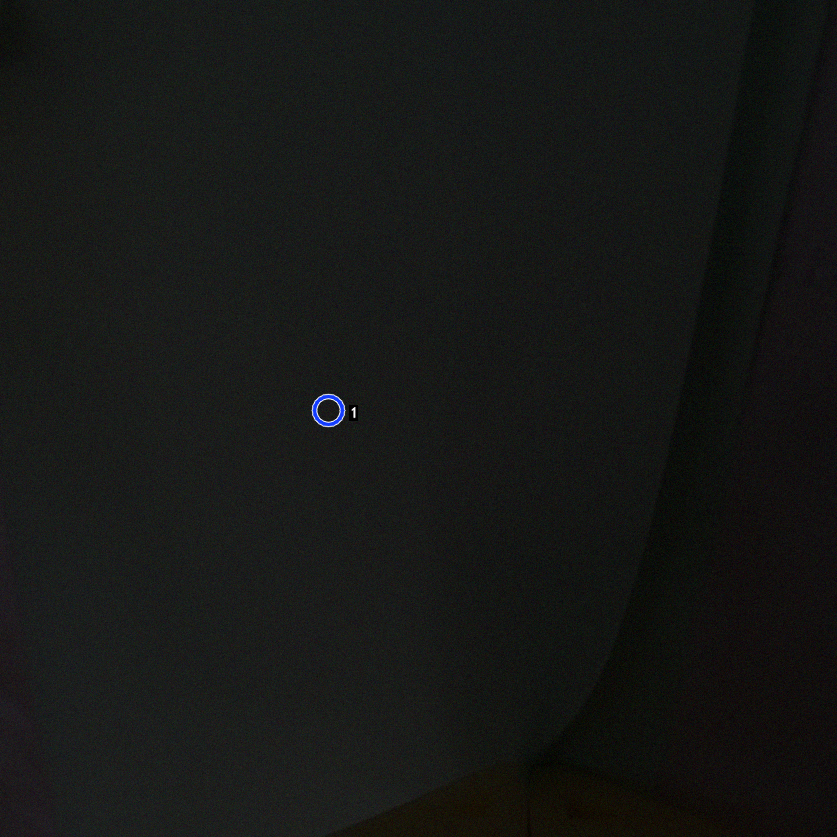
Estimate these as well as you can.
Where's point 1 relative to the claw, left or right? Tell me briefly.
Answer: Left, as far as I can tell.
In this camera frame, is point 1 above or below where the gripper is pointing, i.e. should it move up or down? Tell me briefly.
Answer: Up, as the camera sees it.
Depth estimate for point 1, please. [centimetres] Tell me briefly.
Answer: I'd estimate 8.4 cm.
